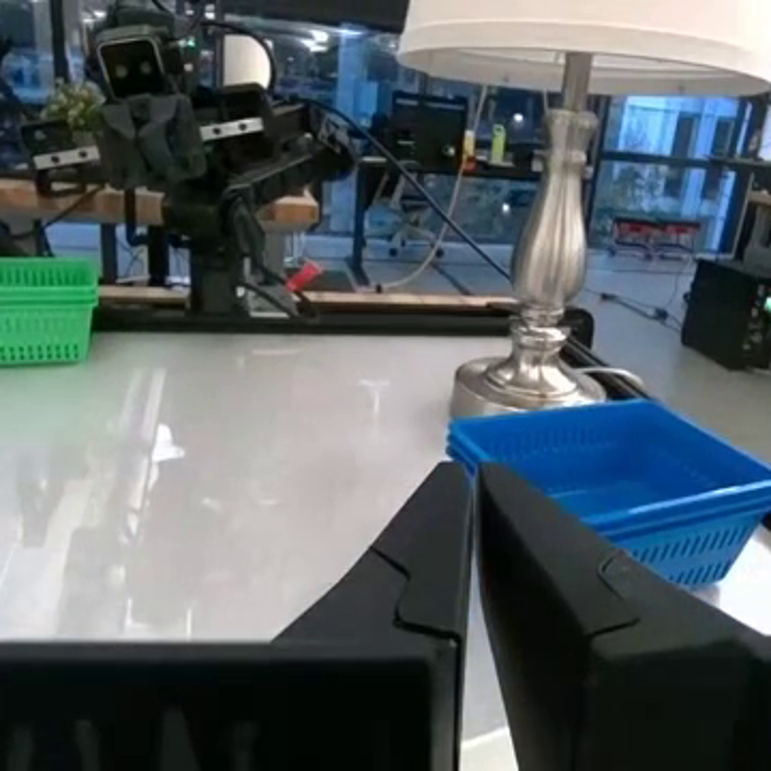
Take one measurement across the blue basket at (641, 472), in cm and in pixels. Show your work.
True size ~ 14.0 cm
Edges: (521, 413), (748, 538)
Size in the image = sqrt((748 - 521)**2 + (538 - 413)**2) = 259 px
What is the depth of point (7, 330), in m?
0.590
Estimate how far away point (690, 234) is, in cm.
457.3
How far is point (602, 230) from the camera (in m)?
4.691
